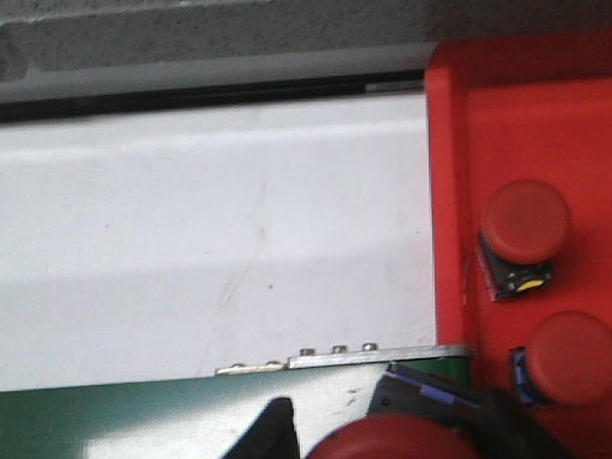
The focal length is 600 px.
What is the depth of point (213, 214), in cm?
35.7
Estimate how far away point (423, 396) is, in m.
0.116
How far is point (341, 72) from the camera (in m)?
0.359
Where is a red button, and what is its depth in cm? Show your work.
Location: (527, 221)
Edge pixels: (482, 221), (571, 221)
Size in the image = 571 − 482 = 89 px
True size ≈ 3.7 cm
Depth = focal length × true size ÷ size in the image = 600 × 3.7 ÷ 89 = 24.9 cm
